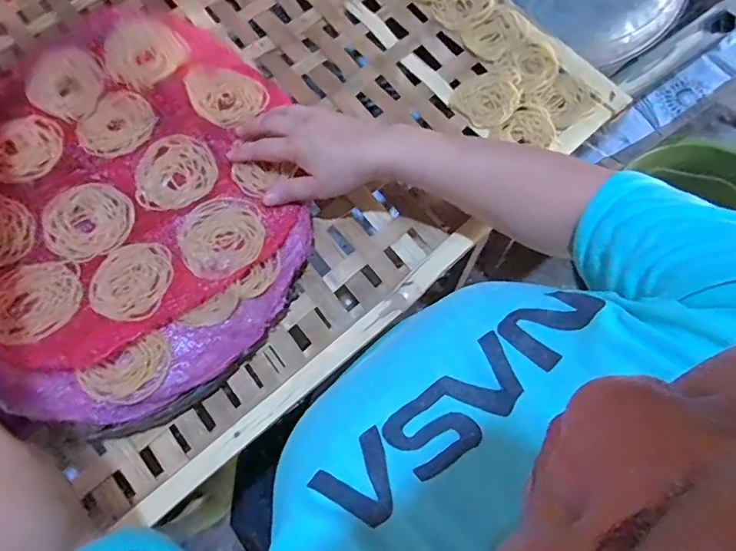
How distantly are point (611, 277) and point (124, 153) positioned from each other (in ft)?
1.455

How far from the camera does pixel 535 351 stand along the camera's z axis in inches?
12.21

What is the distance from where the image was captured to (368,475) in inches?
11.58

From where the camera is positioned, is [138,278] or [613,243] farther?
[138,278]

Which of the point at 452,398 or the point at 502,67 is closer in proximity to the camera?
the point at 452,398

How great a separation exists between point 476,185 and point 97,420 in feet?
1.195

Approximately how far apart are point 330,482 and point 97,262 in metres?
0.296

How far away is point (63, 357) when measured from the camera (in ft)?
1.364

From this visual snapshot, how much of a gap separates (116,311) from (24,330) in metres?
0.076

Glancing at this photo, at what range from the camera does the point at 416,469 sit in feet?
0.932

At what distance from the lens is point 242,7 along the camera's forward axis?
59.3 centimetres

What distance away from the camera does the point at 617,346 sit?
272mm

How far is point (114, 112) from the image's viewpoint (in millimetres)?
502

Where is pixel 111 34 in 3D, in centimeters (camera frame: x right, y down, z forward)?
(-26.1, -24.6, 51.9)

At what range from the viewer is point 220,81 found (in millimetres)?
535

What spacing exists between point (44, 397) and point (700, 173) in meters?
1.456

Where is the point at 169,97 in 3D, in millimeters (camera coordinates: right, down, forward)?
(-195, -175, 500)

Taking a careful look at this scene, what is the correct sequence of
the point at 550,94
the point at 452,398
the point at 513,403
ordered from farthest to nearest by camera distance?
1. the point at 550,94
2. the point at 452,398
3. the point at 513,403

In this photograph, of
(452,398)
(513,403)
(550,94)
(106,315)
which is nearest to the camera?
(513,403)

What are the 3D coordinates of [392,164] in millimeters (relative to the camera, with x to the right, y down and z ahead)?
(21, -95, 434)

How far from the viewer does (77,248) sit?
17.94 inches

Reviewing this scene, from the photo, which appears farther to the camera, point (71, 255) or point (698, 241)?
point (71, 255)

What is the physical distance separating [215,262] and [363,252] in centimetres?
13.6
